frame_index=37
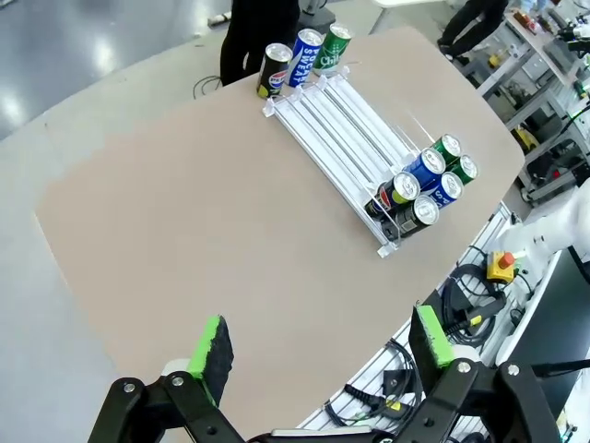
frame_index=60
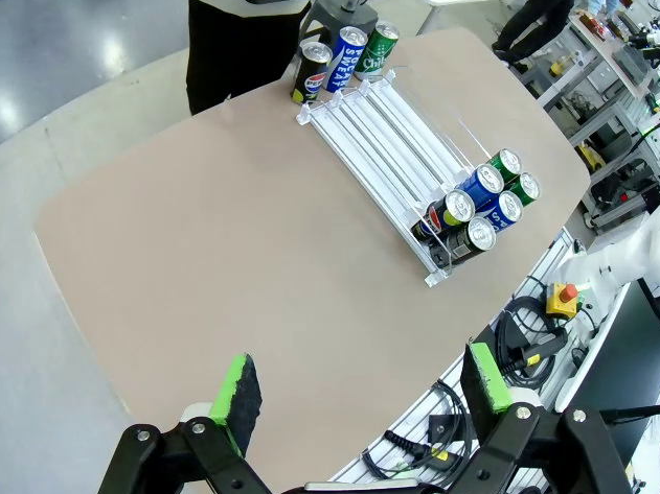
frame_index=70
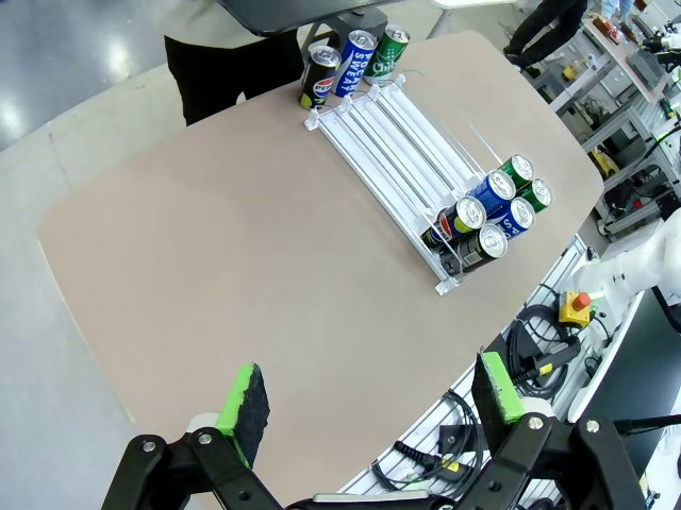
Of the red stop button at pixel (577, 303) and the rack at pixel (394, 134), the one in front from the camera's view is the rack.
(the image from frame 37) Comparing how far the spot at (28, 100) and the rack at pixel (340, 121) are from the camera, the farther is the spot at (28, 100).
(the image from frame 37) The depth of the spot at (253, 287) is 54.0 centimetres.
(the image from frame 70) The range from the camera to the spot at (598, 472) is 7.2 centimetres.
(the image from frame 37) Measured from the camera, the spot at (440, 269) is 65.2 centimetres away.
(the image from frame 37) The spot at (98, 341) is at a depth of 113.6 centimetres.
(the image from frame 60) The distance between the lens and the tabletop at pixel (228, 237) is 54.9 centimetres.
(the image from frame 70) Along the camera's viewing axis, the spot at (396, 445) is 65.6 centimetres out.
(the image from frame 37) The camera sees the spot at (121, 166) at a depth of 54.0 centimetres.
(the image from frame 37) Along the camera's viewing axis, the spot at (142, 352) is 45.9 centimetres out.
